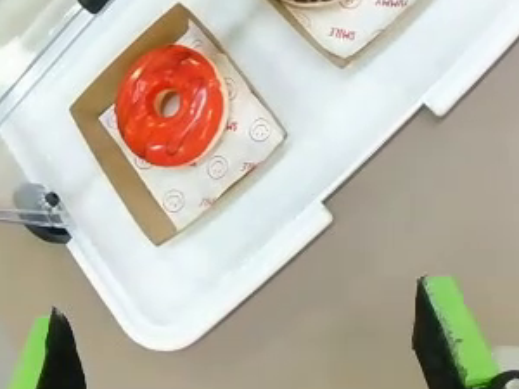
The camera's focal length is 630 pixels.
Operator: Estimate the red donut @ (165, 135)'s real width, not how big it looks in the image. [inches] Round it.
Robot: 4 inches
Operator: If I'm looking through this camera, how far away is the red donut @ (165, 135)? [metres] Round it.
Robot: Around 0.47 metres.
